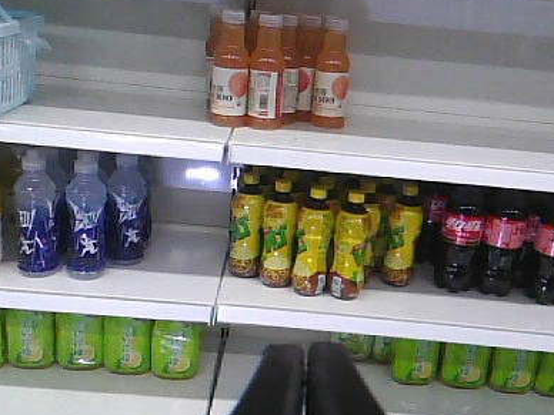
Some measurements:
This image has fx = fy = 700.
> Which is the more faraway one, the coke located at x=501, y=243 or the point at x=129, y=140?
coke located at x=501, y=243
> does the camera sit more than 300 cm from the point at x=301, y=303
No
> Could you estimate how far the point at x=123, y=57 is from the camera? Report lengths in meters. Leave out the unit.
1.470
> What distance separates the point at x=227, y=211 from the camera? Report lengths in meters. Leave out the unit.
1.585
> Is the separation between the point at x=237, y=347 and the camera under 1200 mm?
No
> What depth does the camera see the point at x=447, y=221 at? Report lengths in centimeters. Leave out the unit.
135.3
